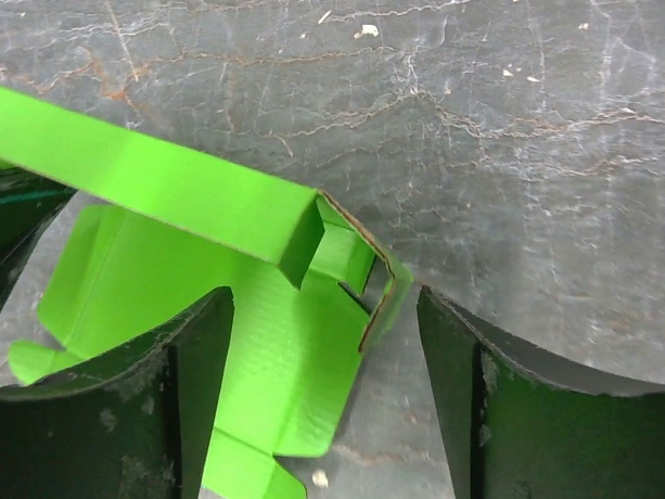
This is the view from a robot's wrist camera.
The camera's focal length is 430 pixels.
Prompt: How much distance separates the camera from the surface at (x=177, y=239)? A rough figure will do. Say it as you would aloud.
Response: One hundred ninety-nine millimetres

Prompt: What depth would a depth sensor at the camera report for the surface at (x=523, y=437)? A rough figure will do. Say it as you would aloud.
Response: Seventy-two millimetres

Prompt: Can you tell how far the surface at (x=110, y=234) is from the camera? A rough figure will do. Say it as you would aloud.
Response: Two hundred five millimetres

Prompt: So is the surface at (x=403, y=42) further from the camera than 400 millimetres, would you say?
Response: No

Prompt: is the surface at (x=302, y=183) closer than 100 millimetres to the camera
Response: No

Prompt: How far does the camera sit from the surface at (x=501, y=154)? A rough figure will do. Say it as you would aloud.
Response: One hundred seventy-seven millimetres

